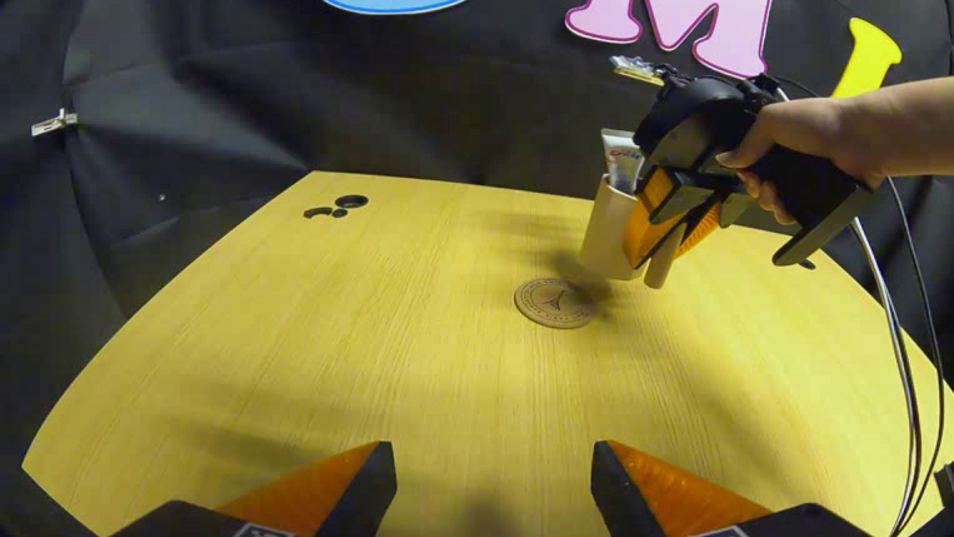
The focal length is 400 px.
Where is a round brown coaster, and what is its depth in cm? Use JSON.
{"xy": [554, 302], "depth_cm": 43.0}
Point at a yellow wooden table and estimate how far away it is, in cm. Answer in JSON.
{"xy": [351, 366], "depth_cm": 30.8}
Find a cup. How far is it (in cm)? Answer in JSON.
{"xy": [609, 233], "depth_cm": 38.7}
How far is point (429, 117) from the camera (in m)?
0.601
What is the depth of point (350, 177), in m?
0.677
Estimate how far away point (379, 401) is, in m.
0.282
